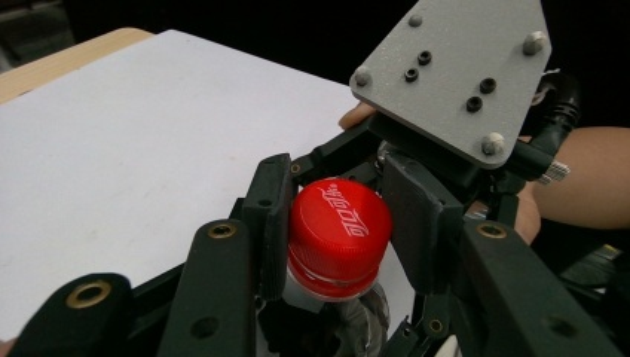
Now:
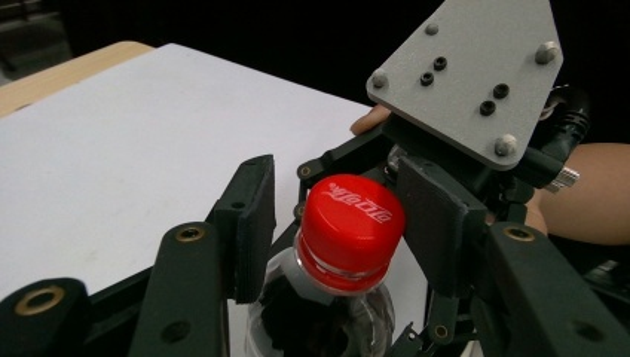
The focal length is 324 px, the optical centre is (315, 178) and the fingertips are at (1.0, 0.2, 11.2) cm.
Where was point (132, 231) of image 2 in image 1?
[131, 211]
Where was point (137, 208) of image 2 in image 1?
[136, 190]
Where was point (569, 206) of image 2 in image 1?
[564, 190]
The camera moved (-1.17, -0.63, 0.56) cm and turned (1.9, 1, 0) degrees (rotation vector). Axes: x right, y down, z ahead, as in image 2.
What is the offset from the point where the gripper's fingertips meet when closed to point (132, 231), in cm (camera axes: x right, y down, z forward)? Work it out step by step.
Same point in image 1: (131, 211)
Lens distortion: small
Without the rotation = (131, 211) rotated by (-1.9, -1, 0) degrees = (123, 222)
Disparity in x = 123 - 132 = -9 px, too small to triangulate
Estimated depth: about 28.9 cm
Right of the camera = (x - centre x) * depth / focal length = (132 - 315) * 28.9 / 324 = -16.3 cm
Down from the camera = (y - centre y) * depth / focal length = (231 - 178) * 28.9 / 324 = 4.7 cm
From the fingertips = (right, down, depth) - fingertips = (-16.3, 4.7, 28.9) - (1.0, 0.2, 11.2) = (-17.3, 4.5, 17.7) cm
Between the fingers? no
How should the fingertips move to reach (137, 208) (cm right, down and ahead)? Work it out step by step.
Same point in image 1: (136, 190)
Lens distortion: small
Without the rotation = (136, 190) rotated by (-1.9, -1, 0) degrees = (128, 201)
Disparity in x = 128 - 137 = -9 px, too small to triangulate
Estimated depth: about 30.6 cm
Right of the camera: about -17.0 cm
Down from the camera: about 2.9 cm
From the fingertips = (right, down, depth) - fingertips = (-17.0, 2.9, 30.6) - (1.0, 0.2, 11.2) = (-18.0, 2.7, 19.4) cm
Between the fingers? no
